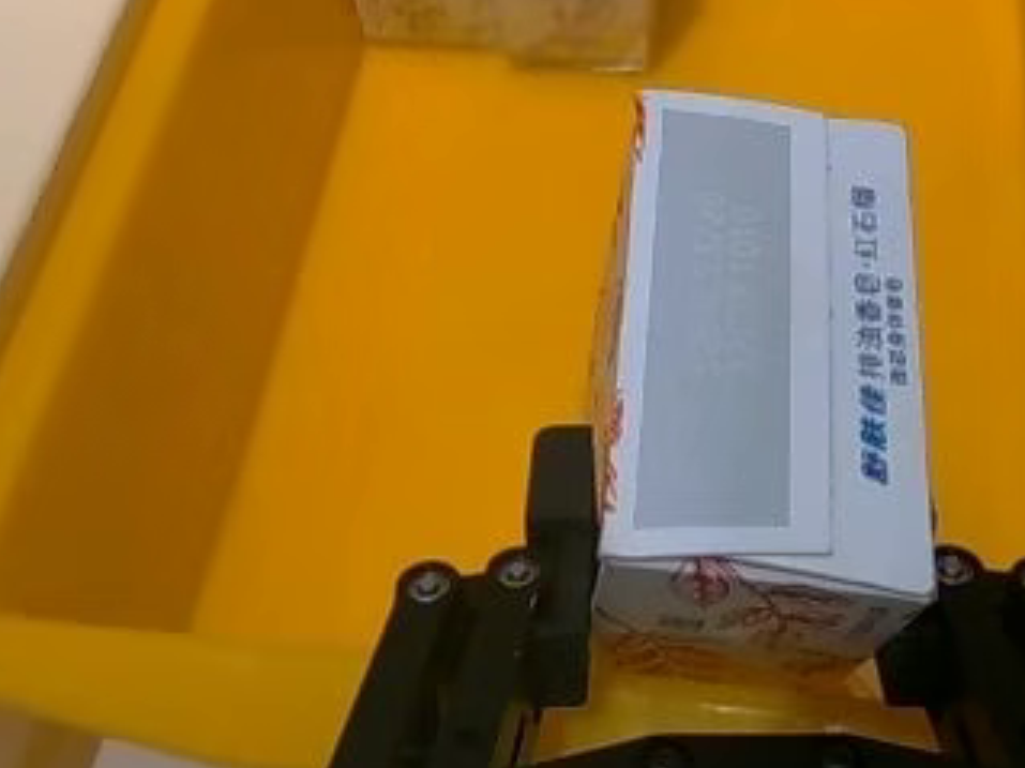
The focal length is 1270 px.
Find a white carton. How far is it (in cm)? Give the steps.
Position in the image: (759, 432)
Edges: (764, 107), (764, 660)
Size in pixels = 660 - 107 = 553 px
Physical size: about 6.7 cm
Distance from the camera = focal length * physical size / size in pixels = 1270 * 6.7 / 553 = 15.4 cm
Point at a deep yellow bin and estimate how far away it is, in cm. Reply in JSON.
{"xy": [281, 348], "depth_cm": 26.4}
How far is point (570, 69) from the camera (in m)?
0.299
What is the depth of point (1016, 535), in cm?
23.2
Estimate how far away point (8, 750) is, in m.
0.208
